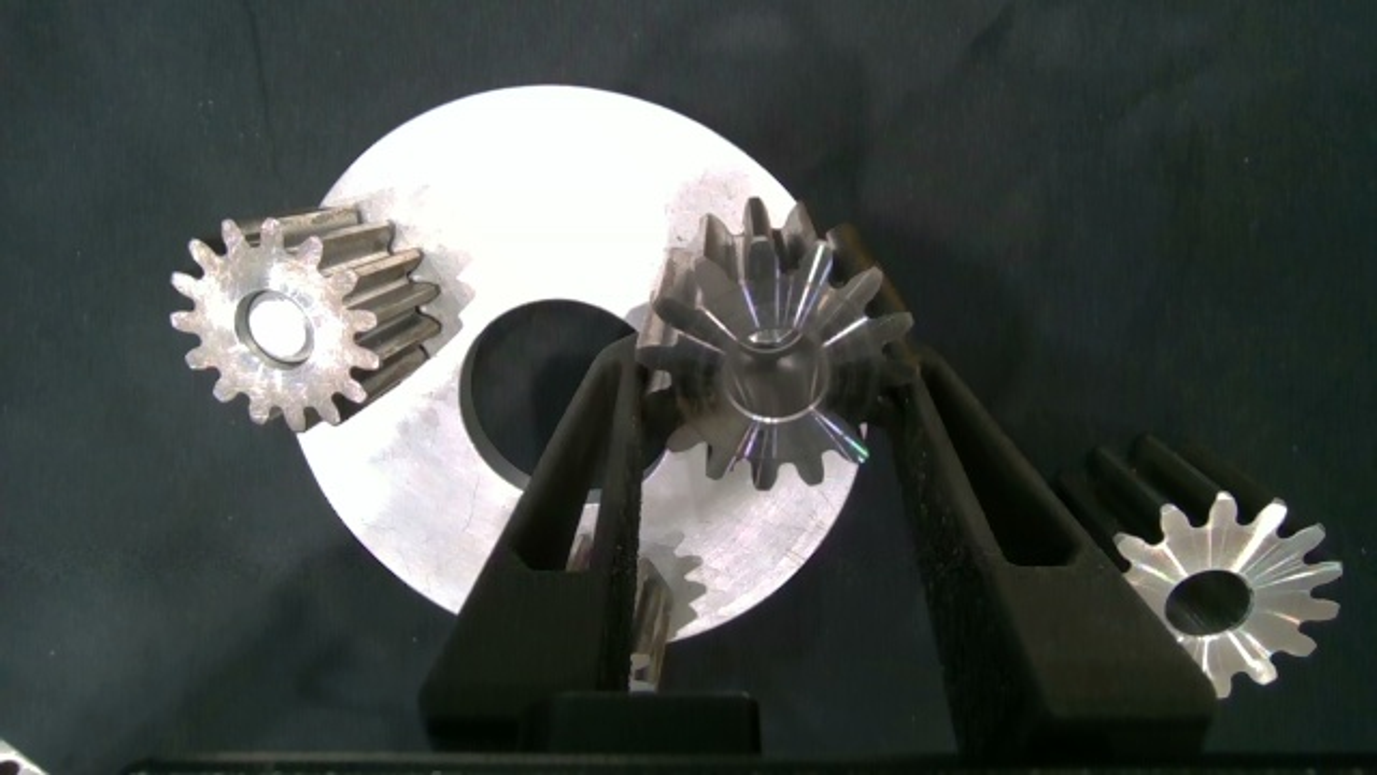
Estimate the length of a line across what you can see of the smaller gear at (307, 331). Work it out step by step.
True size: about 4.0 cm
Edge pixels: (294, 215), (317, 418)
Size in the image = sqrt((317 - 294)^2 + (418 - 215)^2) = 204 px
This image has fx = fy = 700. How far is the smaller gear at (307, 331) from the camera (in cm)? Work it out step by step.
Depth = focal length * true size / size in the image = 700 * 4.0 / 204 = 13.7 cm
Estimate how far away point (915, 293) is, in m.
0.156
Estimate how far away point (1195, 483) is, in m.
0.145
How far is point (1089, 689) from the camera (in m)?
0.065
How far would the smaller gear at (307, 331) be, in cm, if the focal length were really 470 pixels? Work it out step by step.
Depth = focal length * true size / size in the image = 470 * 4.0 / 204 = 9.2 cm
